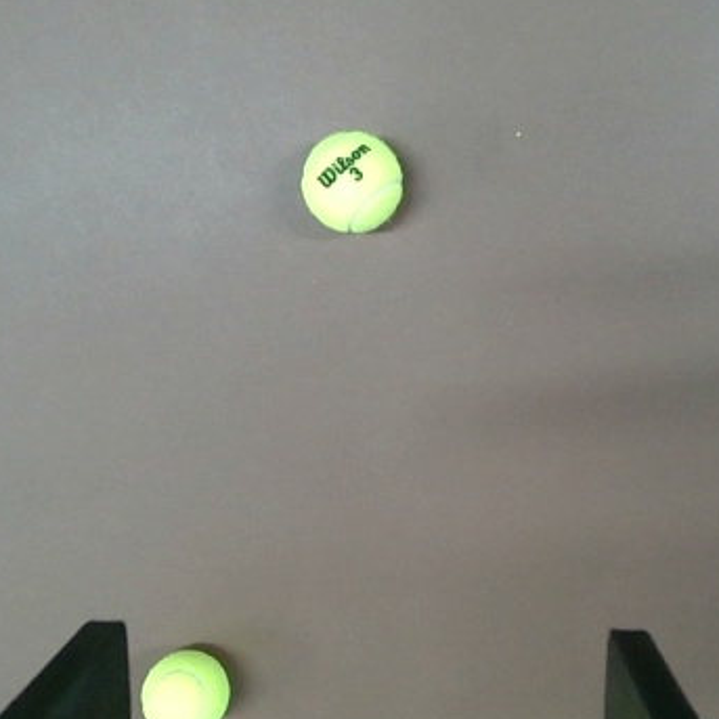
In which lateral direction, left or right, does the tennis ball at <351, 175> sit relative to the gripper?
Left
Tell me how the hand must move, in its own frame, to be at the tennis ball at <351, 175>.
1.4 in left / 6.1 in up / 15.1 in forward
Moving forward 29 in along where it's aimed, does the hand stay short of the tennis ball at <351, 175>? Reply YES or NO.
NO
